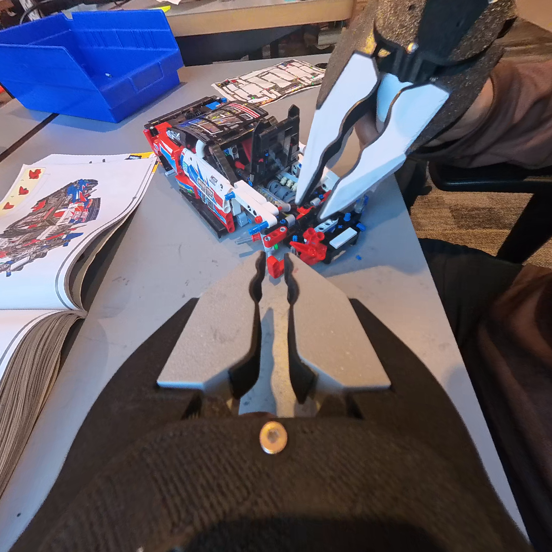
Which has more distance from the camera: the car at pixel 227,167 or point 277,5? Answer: Point 277,5.
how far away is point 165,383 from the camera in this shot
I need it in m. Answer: Approx. 0.064 metres.
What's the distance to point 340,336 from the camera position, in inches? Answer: Approx. 3.1 inches.
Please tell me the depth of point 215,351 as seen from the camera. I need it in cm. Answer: Approx. 7.3 centimetres.
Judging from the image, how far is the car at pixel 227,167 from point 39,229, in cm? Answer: Approx. 20.5 centimetres.
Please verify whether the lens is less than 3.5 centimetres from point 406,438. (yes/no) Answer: No.
